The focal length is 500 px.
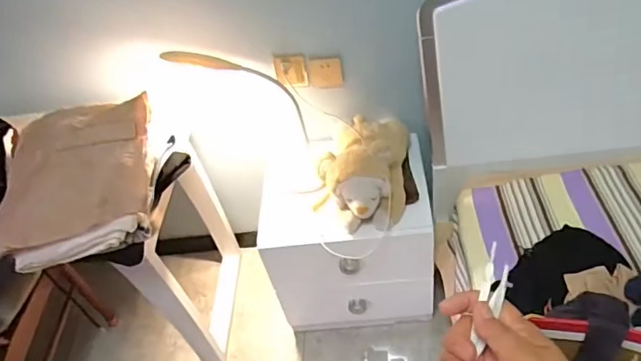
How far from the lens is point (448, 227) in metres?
1.380

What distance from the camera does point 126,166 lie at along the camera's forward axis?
3.251 feet

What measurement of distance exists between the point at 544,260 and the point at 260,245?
718 mm

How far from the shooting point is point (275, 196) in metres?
1.374

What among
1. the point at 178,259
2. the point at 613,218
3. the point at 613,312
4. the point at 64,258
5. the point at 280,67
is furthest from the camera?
the point at 178,259

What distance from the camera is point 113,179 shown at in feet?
3.407

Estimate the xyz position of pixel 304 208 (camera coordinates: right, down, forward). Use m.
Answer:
(-0.038, 0.076, 1.334)

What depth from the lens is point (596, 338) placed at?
773 mm

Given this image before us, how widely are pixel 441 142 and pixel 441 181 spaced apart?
0.112m

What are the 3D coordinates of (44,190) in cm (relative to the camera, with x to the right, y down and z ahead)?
(-51.8, 2.2, 100.4)

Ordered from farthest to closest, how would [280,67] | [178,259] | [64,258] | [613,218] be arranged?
[178,259] → [280,67] → [613,218] → [64,258]

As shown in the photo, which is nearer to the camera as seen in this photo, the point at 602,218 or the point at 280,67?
the point at 602,218

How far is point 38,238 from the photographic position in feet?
3.232

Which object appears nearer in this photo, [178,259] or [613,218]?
[613,218]

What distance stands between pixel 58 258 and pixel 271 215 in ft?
1.668

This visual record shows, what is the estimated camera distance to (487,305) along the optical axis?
1.213 feet

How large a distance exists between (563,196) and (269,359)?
39.85 inches

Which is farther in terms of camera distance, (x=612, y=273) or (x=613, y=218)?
(x=613, y=218)

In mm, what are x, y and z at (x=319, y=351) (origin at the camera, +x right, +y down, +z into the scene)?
(0, 539, 1538)

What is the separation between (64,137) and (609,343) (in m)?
1.095

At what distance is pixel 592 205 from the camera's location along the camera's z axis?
4.041ft

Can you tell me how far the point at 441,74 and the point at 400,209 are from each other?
0.358 m

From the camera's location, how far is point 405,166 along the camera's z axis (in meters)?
1.376
